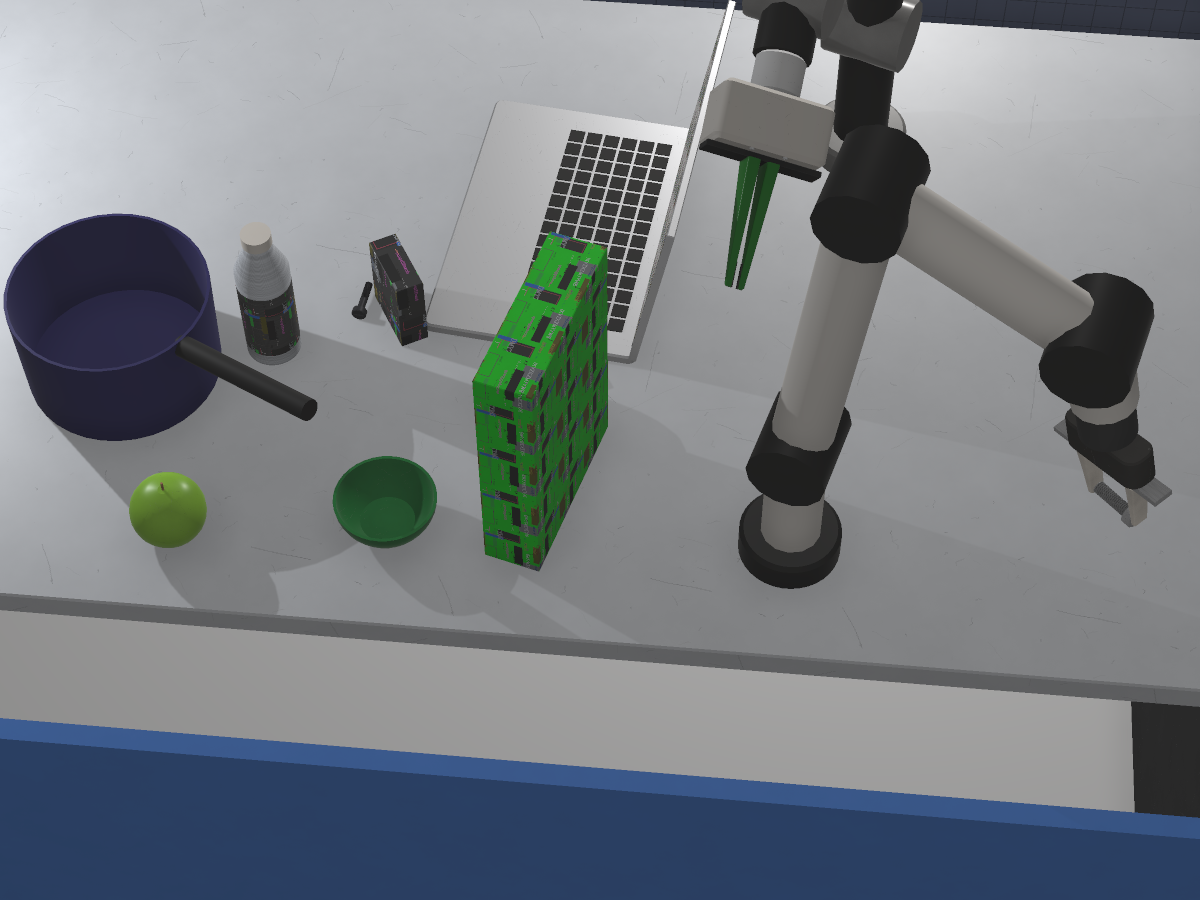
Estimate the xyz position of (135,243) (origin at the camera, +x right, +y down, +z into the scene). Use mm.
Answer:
(-468, -208, 2540)

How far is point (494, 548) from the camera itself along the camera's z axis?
238.9cm

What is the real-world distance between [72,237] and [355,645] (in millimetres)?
752

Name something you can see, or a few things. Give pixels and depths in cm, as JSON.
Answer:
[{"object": "box", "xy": [398, 289], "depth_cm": 248.9}, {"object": "laptop", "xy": [574, 197], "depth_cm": 265.8}]

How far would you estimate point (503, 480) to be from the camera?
2.292 metres

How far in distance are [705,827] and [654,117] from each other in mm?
896

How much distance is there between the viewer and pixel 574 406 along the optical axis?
233.4cm

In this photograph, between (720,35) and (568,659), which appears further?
(568,659)

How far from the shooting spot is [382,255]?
8.252 feet

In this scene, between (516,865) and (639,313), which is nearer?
(516,865)

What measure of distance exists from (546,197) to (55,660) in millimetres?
895

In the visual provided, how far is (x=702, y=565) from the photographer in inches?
94.35

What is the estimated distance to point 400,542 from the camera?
2375mm

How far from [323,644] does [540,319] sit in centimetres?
96.2

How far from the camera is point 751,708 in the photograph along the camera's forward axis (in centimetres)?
301.9

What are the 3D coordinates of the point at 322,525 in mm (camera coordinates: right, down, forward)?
(-267, 73, 2426)

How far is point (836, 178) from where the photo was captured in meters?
1.955

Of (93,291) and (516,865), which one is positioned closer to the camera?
(516,865)
